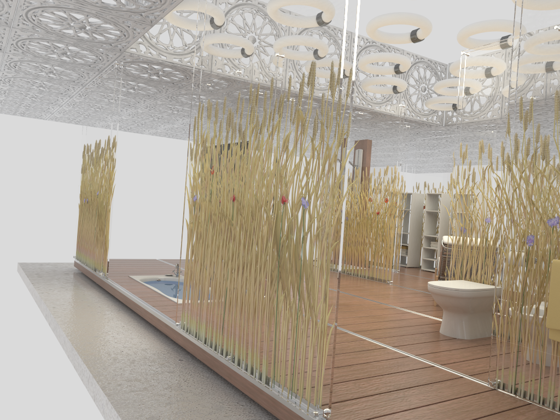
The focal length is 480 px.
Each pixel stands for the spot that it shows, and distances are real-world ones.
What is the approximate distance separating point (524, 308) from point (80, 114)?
34.3 feet

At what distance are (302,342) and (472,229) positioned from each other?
2713mm

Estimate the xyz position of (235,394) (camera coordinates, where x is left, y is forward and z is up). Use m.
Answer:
(0.27, 2.92, -1.11)

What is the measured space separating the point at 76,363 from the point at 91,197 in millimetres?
3470

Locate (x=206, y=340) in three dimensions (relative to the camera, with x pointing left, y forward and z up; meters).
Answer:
(0.49, 3.25, -0.87)

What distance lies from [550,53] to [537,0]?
34 cm

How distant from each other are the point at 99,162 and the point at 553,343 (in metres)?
5.45

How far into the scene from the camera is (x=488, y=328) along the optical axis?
4.18 meters

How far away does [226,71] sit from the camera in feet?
10.6

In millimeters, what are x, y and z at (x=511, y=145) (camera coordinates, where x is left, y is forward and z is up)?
(-1354, 2842, 376)

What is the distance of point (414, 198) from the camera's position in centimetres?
953

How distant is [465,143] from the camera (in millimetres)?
4566

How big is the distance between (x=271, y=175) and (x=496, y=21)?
3744 millimetres

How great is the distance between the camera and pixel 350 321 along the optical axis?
14.4 ft

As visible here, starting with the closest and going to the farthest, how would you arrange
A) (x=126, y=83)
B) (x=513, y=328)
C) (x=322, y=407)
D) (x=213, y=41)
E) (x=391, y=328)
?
(x=322, y=407), (x=513, y=328), (x=213, y=41), (x=391, y=328), (x=126, y=83)

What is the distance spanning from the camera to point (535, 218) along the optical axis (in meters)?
2.70

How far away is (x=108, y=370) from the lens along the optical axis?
3.17 m

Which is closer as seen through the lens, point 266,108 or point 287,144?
point 287,144

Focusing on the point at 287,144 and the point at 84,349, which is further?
the point at 84,349

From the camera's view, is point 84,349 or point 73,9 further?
point 73,9

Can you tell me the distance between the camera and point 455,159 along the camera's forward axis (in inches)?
183

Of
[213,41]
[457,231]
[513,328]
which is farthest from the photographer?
[457,231]

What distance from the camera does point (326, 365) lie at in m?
2.30
